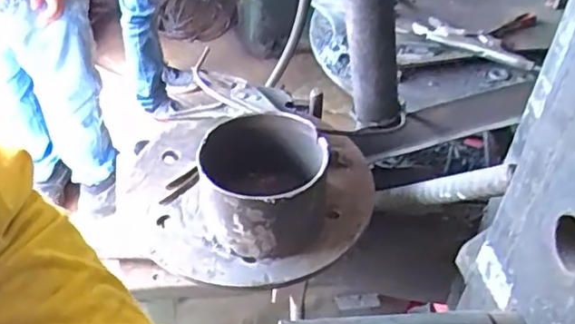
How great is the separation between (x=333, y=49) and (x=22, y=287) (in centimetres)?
62.2

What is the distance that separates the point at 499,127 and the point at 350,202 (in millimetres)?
205

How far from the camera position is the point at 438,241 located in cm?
64.5

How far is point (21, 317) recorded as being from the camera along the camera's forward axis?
0.301 metres

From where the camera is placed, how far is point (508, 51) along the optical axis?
2.714 ft

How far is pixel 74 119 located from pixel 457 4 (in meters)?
0.959

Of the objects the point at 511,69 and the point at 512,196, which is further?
the point at 511,69

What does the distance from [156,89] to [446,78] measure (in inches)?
51.83

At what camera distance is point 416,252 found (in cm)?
65.0

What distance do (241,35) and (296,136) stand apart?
1.853 m

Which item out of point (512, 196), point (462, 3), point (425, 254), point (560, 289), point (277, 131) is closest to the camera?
point (560, 289)

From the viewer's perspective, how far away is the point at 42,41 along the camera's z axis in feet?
4.411

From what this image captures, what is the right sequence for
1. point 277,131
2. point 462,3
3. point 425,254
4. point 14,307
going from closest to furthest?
point 14,307 < point 277,131 < point 425,254 < point 462,3

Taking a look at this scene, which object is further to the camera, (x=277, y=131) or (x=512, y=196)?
(x=277, y=131)

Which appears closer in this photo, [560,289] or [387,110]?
[560,289]

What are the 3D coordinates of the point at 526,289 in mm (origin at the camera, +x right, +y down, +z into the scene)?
(150, 81, 388)

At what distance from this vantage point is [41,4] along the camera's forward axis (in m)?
1.175

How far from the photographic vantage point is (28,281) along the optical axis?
0.306 meters

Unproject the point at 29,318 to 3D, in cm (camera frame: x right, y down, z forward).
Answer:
(-13.5, 8.1, 30.2)

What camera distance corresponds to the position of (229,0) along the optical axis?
2.343 m

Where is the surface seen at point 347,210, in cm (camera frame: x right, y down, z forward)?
(5.7, 4.6, 57.9)

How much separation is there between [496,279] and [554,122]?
139 mm

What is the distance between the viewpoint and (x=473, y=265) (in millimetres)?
481
